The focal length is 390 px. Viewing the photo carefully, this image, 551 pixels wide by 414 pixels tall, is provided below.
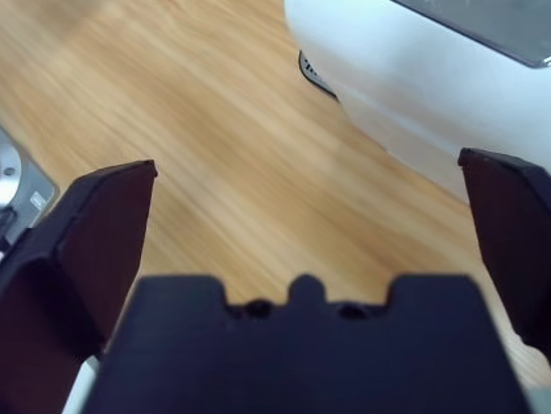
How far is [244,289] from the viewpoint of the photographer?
43.2 cm

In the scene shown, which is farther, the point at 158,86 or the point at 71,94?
the point at 71,94

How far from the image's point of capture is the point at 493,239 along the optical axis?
9.8cm

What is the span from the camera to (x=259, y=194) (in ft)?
1.442

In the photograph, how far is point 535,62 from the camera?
15.9 cm

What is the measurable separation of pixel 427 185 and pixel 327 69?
0.168 m

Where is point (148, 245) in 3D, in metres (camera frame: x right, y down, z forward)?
(-0.151, 0.046, 0.483)

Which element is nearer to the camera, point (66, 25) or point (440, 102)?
point (440, 102)

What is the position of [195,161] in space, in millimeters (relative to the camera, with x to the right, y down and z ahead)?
(-95, -55, 475)

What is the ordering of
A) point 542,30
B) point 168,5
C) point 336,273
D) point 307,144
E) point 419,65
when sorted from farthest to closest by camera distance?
point 168,5, point 307,144, point 336,273, point 419,65, point 542,30

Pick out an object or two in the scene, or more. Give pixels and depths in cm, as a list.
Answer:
- white coffee machine [439,46]: 18.2 cm

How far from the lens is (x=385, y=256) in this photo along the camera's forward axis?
15.06 inches

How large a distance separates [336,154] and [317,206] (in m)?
0.059

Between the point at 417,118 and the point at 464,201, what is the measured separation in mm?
161

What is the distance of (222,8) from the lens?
0.491 m

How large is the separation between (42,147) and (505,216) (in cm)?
61.6

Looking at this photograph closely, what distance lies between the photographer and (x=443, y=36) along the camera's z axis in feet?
0.585

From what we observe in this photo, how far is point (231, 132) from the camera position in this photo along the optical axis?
0.462m
